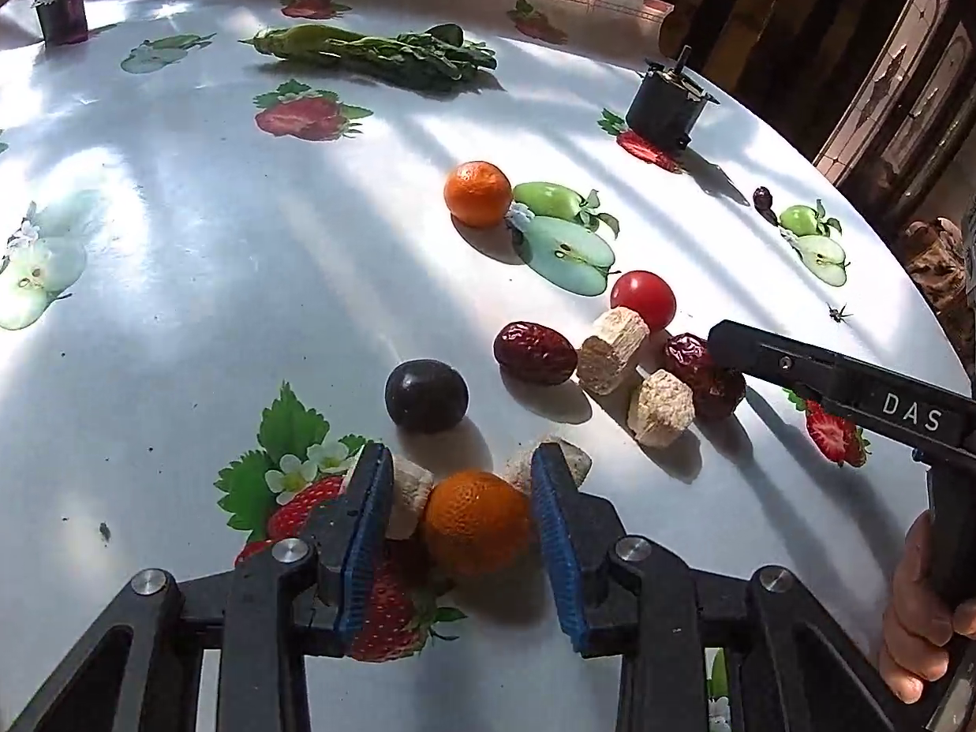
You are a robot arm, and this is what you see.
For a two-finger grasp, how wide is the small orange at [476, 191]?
0.033 meters
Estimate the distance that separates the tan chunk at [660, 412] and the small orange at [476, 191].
0.129 meters
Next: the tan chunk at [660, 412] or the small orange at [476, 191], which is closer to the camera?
the tan chunk
